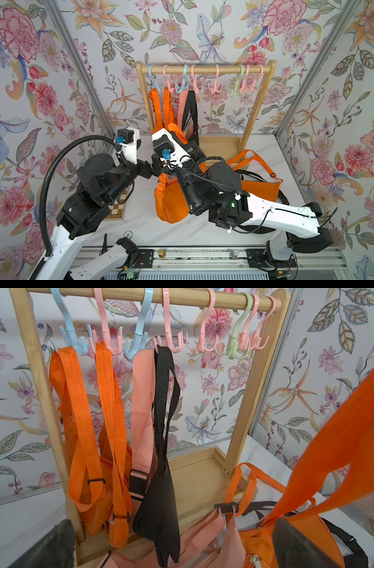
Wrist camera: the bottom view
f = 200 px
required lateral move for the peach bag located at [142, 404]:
left
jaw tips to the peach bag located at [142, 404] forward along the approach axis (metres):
0.297
